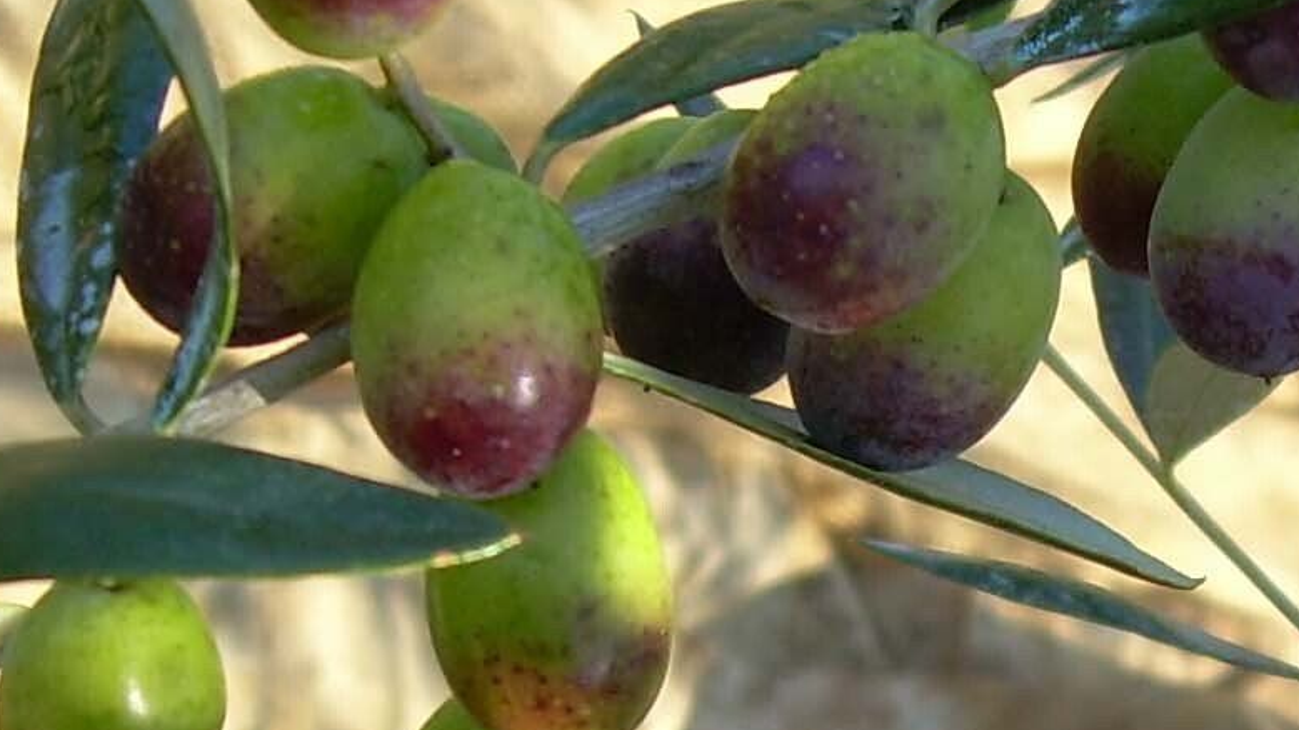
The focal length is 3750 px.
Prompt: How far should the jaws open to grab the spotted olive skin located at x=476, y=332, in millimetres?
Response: 16mm, roughly.

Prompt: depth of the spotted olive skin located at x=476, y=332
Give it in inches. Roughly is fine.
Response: I'd say 9in.

